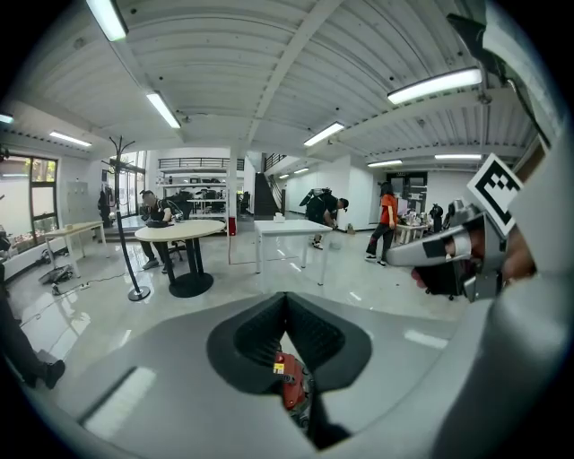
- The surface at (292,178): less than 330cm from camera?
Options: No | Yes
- No
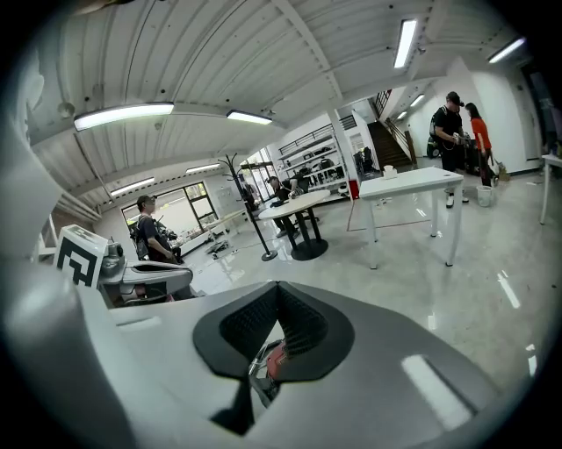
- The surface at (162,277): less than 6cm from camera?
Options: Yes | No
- No
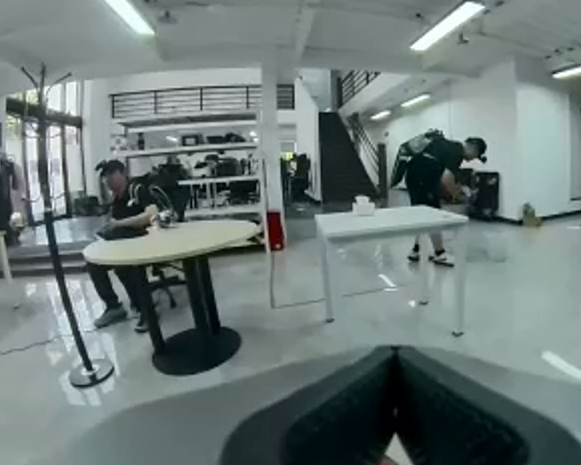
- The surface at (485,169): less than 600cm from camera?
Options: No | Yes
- Yes
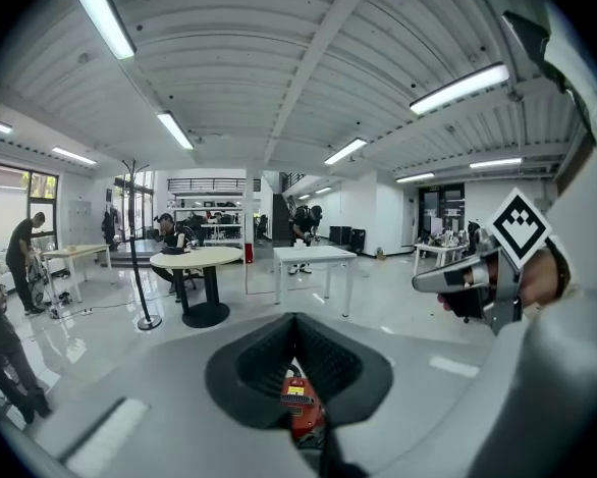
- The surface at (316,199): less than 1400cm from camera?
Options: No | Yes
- Yes
